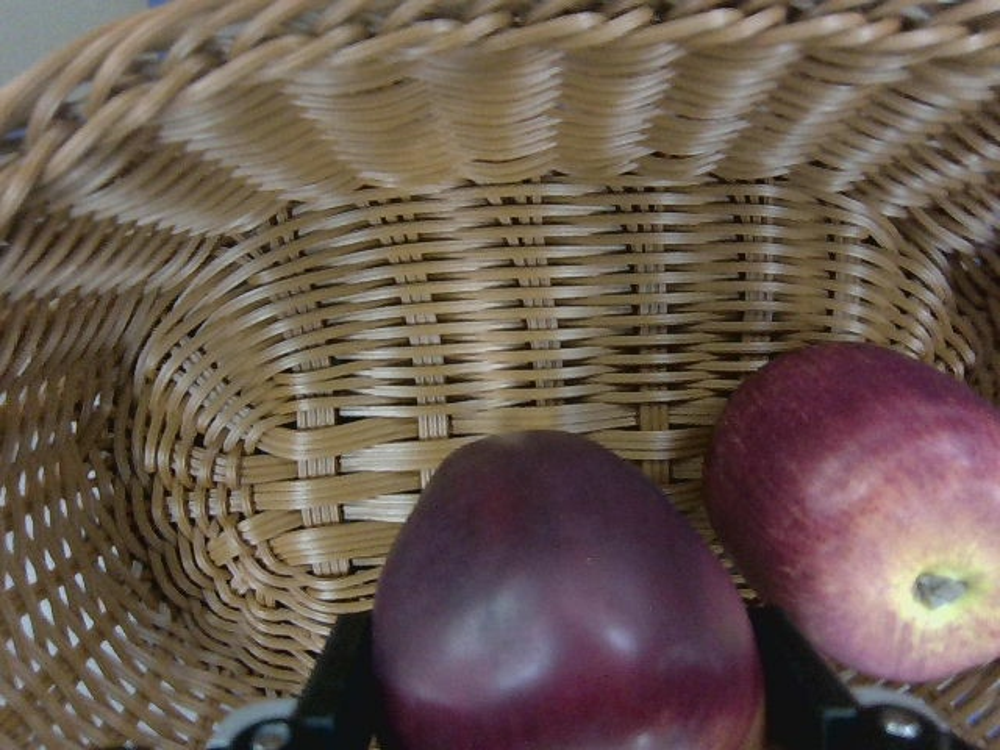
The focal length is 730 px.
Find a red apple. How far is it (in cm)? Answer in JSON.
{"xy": [852, 467], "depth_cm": 16.2}
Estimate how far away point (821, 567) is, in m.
0.164
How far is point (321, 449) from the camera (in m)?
0.205
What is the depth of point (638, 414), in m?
0.216
